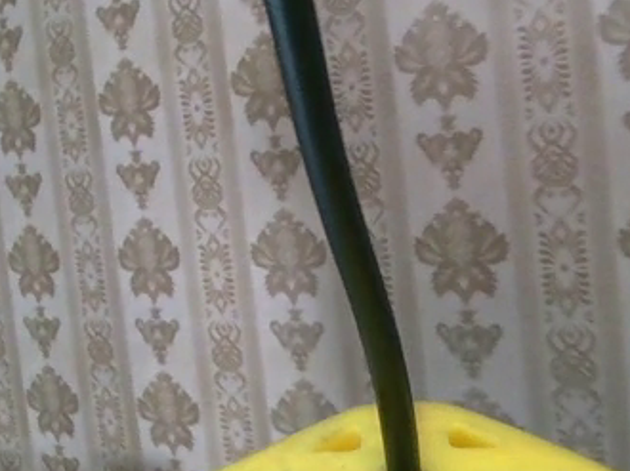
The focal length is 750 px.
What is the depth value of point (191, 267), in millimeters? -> It's roughly 636 mm from the lens.
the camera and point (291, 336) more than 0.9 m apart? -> no
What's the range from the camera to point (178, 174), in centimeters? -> The depth is 62.6 cm.
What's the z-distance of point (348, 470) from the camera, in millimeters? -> Somewhere near 78 mm.
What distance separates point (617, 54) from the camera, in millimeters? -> Around 436 mm.
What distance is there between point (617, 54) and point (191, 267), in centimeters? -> Roughly 37.6 cm.
